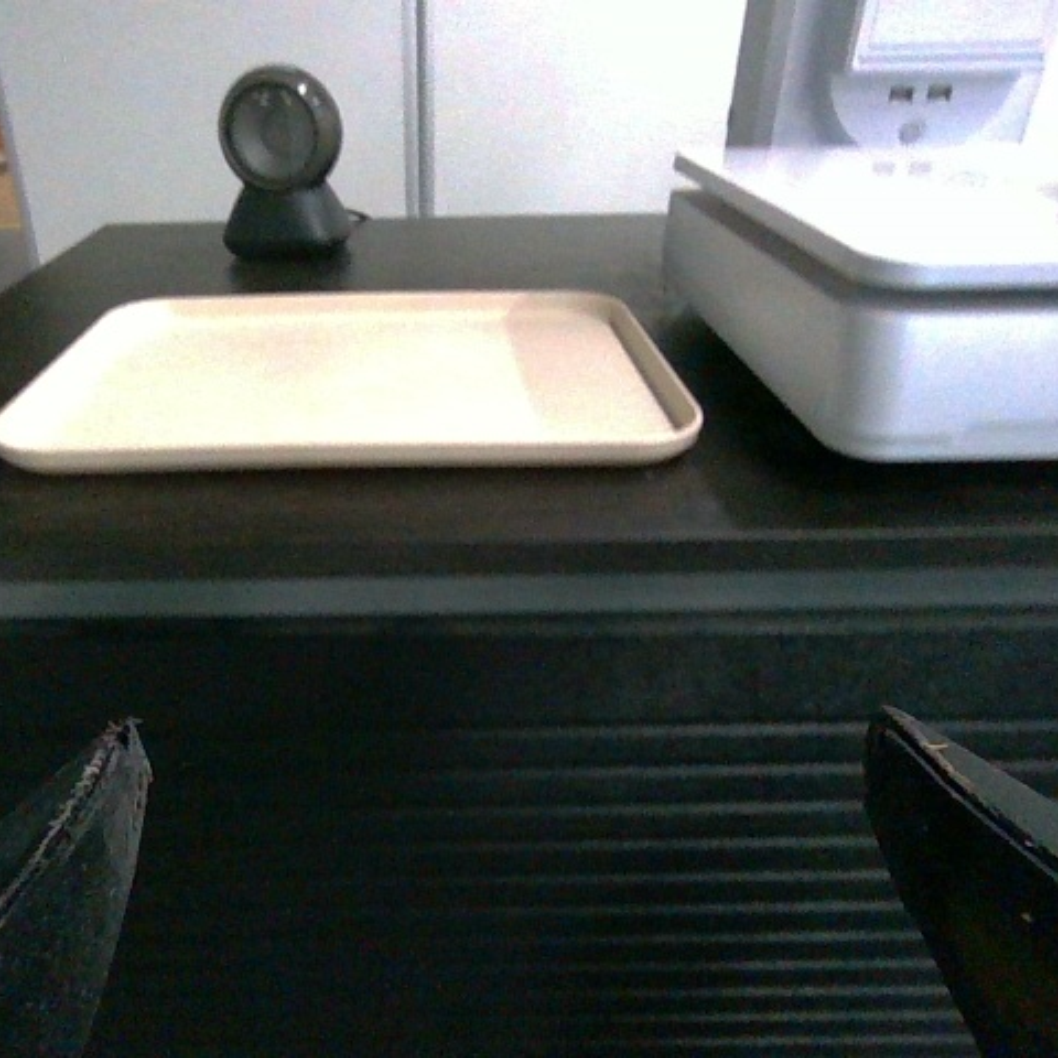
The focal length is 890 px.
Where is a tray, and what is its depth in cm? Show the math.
Position in the image: (477, 375)
Endpoints: (26, 386), (674, 375)
Size in pixels = √((674 - 26)² + (386 - 375)²) = 648 px
True size ≈ 31.0 cm
Depth = focal length × true size / size in pixels = 890 × 31.0 / 648 = 42.6 cm
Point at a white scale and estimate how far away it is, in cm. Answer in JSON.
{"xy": [913, 296], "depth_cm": 30.6}
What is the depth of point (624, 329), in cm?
49.9
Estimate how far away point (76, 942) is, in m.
0.084
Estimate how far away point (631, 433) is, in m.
0.389
